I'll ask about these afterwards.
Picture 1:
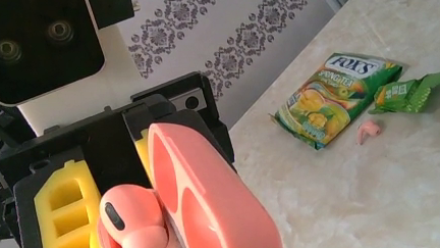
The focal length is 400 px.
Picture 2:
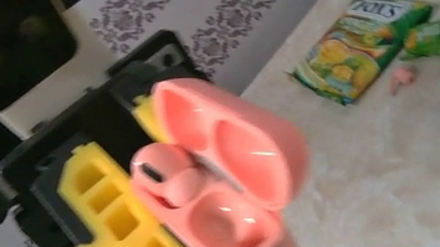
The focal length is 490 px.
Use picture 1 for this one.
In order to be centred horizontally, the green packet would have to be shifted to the left.
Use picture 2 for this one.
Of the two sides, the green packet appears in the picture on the right.
